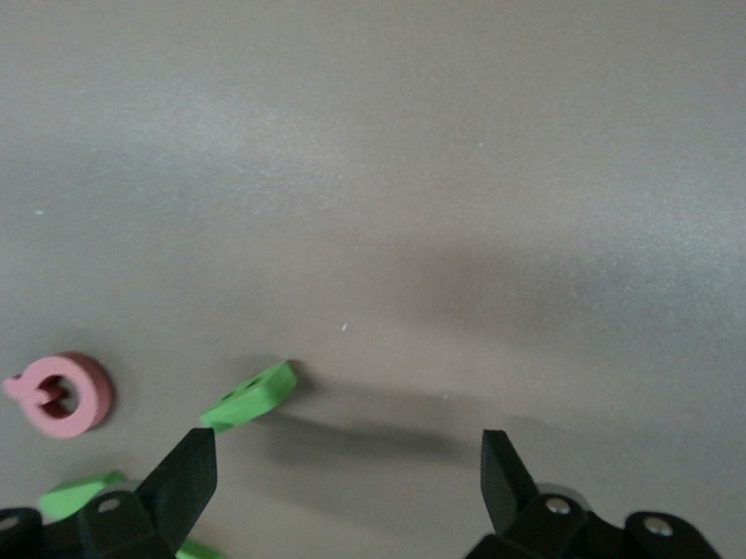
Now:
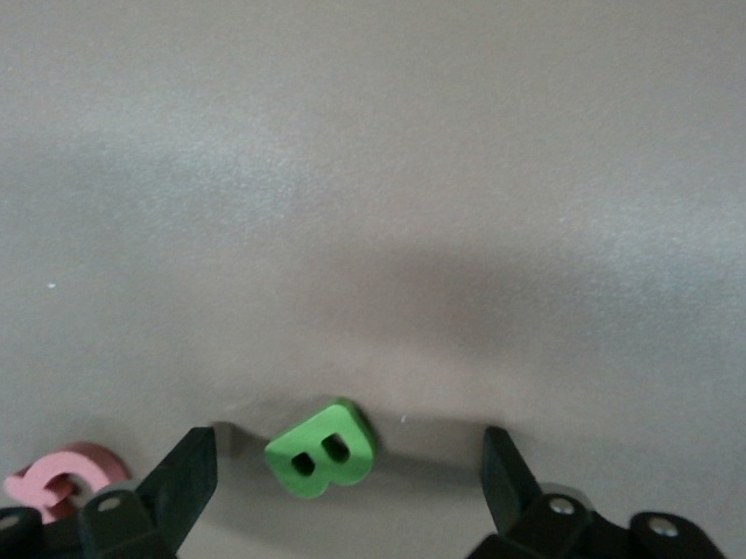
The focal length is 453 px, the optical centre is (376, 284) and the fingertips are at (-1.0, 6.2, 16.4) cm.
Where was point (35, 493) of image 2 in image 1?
[29, 393]
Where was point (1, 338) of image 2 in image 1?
out of view
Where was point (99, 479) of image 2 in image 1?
[85, 383]
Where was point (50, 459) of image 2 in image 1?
[42, 362]
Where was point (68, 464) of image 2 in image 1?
[57, 366]
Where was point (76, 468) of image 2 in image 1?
[64, 370]
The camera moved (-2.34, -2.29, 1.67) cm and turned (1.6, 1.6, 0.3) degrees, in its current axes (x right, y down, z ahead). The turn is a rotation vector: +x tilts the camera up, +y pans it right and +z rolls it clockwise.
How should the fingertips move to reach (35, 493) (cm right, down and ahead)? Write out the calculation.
Match in image 1: (29, 393)
Lens distortion: small
Corrected for the turn = (29, 393) rotated by (-1.6, -1.6, -0.3) degrees = (6, 411)
Disparity in y = 411 − 493 = -82 px
Pixels from centre = 411 − 284 = 127 px
Depth = (focal length × move down − pixels from centre × move ahead) ÷ disparity = (453 × (-2.29) − 127 × 1.67) ÷ (-82) = (-1037.37 − 212.09) ÷ (-82) = -1249.46 ÷ (-82) = 15.2 cm
Right of the camera ≈ -11.6 cm
Down from the camera ≈ 7.1 cm
Offset = (right, down, depth) − fingertips = (-11.6, 7.1, 15.2) − (-1.0, 6.2, 16.4) = (-10.6, 0.9, -1.2) cm
Between the fingers? no
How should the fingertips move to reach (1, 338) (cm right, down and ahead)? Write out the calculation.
Match in image 1: out of view, so can't triangulate
Depth by eye ≈ 15.3 cm
Right of the camera = (x − centre x) × depth ÷ focal length = (1 − 376) × 15.3 ÷ 453 = -12.7 cm
Down from the camera = (y − centre y) × depth ÷ focal length = (338 − 284) × 15.3 ÷ 453 = 1.8 cm
Offset = (right, down, depth) − fingertips = (-12.7, 1.8, 15.3) − (-1.0, 6.2, 16.4) = (-11.7, -4.4, -1.1) cm
Between the fingers? no
